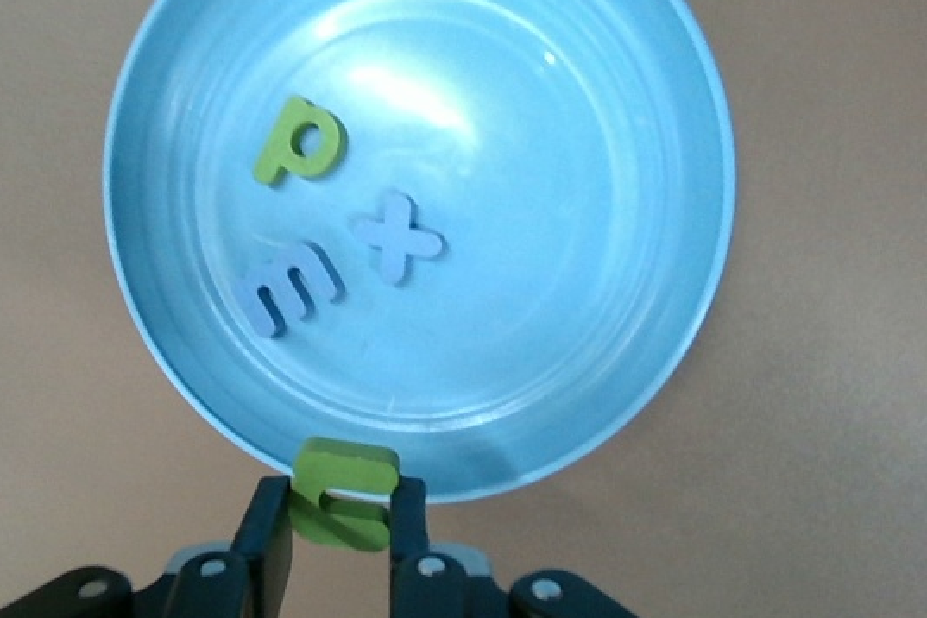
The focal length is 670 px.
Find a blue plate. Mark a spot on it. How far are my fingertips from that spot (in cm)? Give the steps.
Where the fingertips would meet: at (338, 541), depth ≈ 16.4 cm
Blue plate: at (510, 66), depth ≈ 21.3 cm
Ahead = object depth - fingertip depth = 21.3 - 16.4 = 4.9 cm
Right of the fingertips ≈ 5.2 cm
Down from the fingertips ≈ -13.3 cm
Straight-line distance = √(ahead² + right² + down²) = √(4.9² + 5.2² + (-13.3)²) = 15.1 cm
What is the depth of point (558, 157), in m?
0.214
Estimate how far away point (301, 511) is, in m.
0.152
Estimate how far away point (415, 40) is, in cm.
21.7
